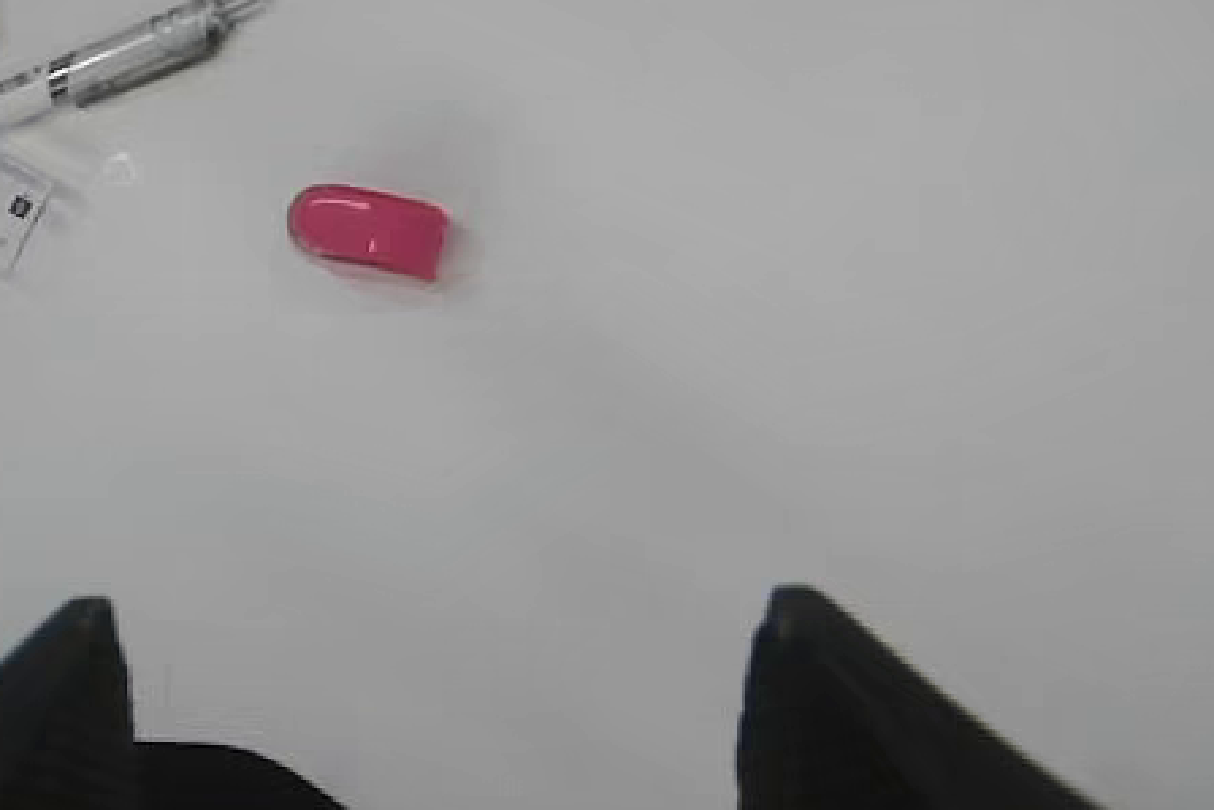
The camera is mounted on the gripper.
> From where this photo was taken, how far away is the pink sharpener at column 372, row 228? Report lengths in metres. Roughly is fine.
0.32 metres
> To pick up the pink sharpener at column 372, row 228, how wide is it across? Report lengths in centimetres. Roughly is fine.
2 centimetres
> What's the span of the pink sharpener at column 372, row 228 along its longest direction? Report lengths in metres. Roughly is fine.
0.04 metres
